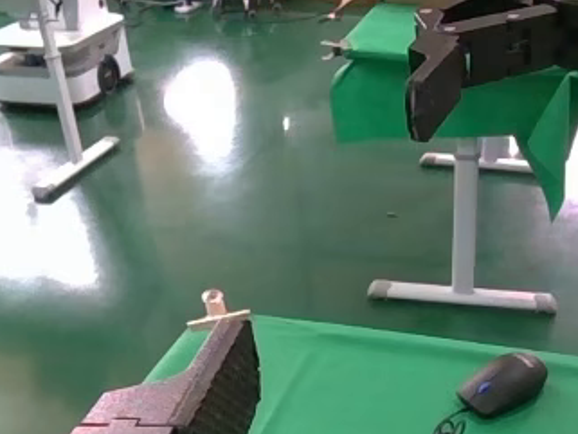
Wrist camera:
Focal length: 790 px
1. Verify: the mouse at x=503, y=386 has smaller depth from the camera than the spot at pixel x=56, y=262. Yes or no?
Yes.
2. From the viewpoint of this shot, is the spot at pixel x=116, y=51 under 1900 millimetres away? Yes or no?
No.
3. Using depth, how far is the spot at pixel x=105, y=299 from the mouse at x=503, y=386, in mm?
About 1703 millimetres.
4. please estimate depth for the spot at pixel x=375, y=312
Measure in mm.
About 2162 millimetres.
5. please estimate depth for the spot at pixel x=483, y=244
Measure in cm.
About 240.4 centimetres.
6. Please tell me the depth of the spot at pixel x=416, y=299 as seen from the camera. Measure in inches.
About 84.9 inches.
